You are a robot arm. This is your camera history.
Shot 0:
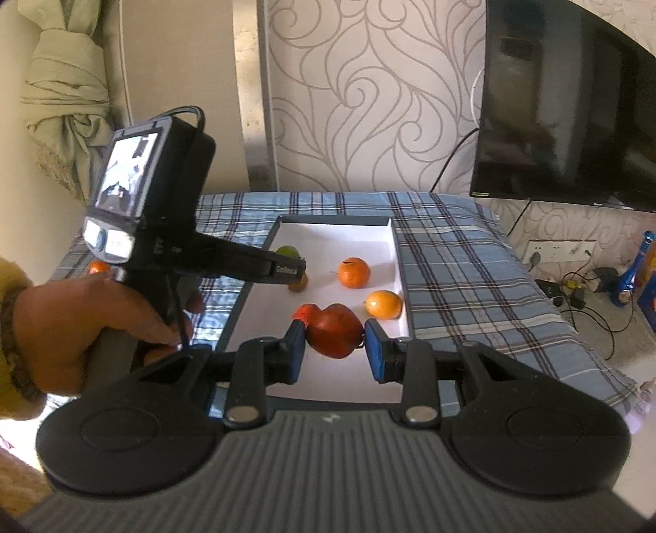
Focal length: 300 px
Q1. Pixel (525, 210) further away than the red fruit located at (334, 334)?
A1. Yes.

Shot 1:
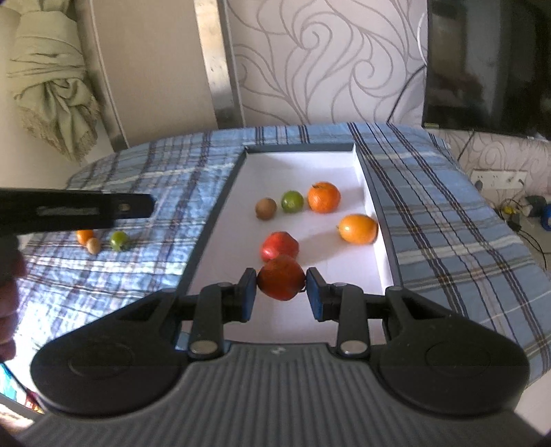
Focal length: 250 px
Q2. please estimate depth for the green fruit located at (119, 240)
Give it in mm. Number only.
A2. 277

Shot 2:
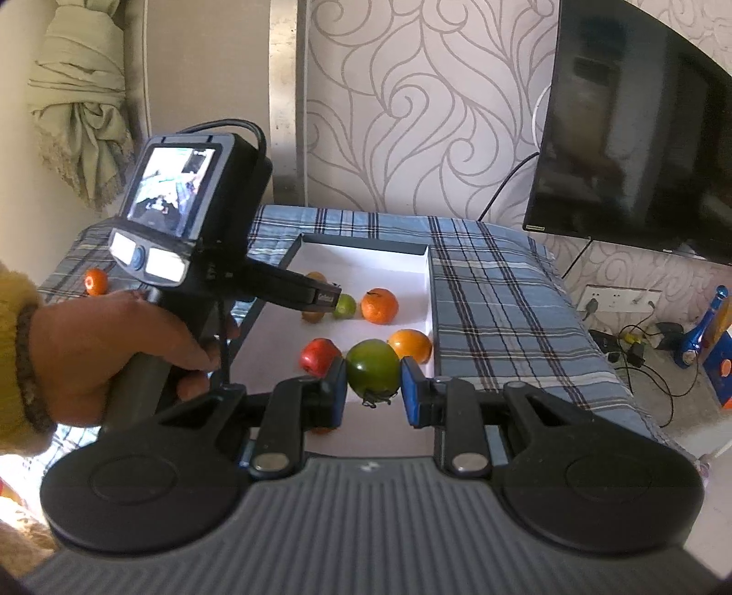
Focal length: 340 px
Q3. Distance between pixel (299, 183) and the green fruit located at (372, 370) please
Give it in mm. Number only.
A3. 557

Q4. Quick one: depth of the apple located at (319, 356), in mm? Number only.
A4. 274

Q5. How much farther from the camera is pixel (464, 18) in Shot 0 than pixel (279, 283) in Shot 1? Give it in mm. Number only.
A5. 346

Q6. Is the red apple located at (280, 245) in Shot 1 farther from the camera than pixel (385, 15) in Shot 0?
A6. No.

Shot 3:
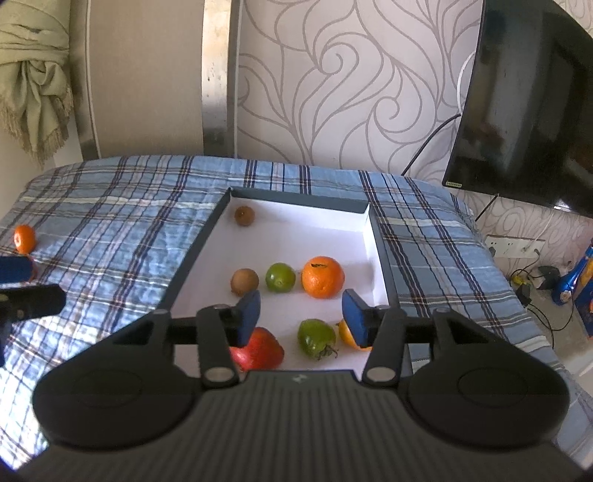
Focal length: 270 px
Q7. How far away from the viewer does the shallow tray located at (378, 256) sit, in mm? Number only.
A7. 256

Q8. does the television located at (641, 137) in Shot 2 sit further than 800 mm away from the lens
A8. No.

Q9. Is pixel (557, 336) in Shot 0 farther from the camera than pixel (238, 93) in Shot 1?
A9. No.

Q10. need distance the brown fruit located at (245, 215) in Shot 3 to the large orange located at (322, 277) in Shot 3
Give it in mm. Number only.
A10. 132

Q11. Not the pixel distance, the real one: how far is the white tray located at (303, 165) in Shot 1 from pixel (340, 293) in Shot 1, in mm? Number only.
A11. 305

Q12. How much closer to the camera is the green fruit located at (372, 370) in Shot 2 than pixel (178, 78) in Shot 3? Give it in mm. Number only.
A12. 293

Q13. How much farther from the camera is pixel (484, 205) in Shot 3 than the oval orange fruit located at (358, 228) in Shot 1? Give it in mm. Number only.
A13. 405

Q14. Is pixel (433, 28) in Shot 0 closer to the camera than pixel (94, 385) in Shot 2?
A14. No.

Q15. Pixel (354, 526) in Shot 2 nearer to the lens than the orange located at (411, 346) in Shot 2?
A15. Yes.

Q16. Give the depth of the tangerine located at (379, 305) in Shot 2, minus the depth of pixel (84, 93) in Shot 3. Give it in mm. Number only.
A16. -65

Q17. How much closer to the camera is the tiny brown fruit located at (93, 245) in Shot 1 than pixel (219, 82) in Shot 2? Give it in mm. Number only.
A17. 230

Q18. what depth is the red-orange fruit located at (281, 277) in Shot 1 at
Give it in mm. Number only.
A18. 129

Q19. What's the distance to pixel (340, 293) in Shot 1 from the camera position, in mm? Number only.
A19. 94

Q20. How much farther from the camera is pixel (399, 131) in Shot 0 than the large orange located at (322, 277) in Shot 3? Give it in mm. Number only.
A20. 411

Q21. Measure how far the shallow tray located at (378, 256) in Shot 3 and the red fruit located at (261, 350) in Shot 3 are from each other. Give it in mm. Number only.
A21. 146

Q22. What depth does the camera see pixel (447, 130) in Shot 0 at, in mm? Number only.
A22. 631

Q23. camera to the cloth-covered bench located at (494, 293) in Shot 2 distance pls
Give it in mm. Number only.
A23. 418

